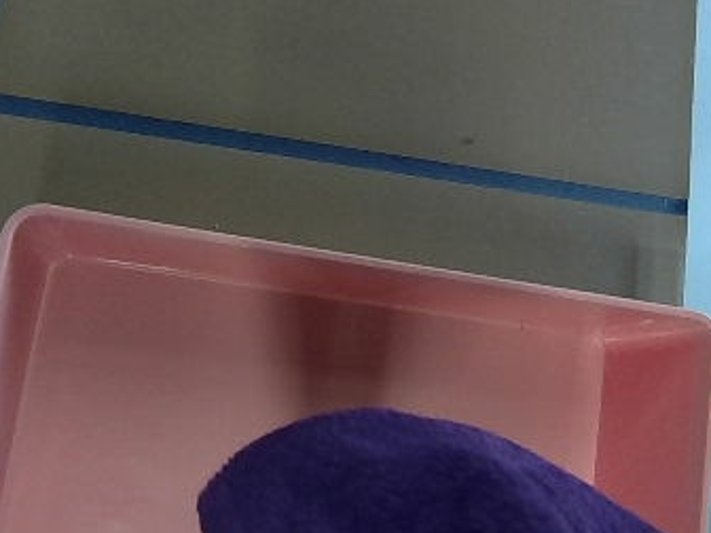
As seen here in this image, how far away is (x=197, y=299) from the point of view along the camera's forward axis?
511 millimetres

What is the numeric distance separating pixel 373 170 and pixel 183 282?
11.9 cm

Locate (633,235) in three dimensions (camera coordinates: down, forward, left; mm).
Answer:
(-18, 572, -166)

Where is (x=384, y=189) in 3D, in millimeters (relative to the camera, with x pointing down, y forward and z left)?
(-43, 542, -16)

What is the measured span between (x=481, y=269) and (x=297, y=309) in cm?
10.7

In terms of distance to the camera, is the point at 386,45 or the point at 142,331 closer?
the point at 142,331

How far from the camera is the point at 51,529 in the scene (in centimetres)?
48.9

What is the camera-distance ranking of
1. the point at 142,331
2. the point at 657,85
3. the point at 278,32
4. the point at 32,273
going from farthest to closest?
the point at 657,85 → the point at 278,32 → the point at 142,331 → the point at 32,273

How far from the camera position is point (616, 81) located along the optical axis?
578 millimetres

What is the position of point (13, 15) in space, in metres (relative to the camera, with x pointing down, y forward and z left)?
(-0.128, 0.508, 0.174)

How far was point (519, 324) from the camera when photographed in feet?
1.784

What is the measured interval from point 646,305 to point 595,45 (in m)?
0.190

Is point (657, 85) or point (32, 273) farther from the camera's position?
point (657, 85)

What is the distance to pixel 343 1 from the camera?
0.546 metres

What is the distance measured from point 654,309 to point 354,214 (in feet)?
0.555

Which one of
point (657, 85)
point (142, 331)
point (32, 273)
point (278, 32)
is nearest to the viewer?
point (32, 273)

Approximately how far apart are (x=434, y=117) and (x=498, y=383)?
0.154 meters

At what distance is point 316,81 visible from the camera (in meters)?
0.538

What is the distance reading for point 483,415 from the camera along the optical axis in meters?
0.535

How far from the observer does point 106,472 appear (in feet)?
1.624

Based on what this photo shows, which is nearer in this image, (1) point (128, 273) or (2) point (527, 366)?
(1) point (128, 273)

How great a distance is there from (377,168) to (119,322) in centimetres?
15.8

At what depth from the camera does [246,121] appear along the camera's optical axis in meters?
0.528
